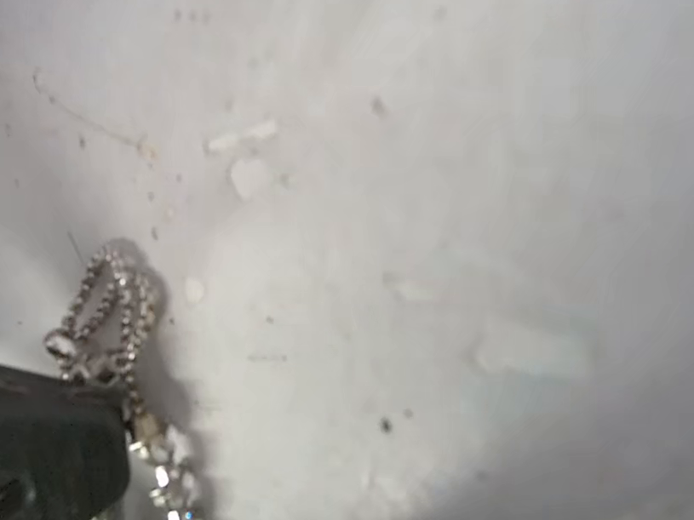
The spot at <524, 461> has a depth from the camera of 60 mm.
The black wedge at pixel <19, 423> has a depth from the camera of 66 mm.
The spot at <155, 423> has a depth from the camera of 87 mm.
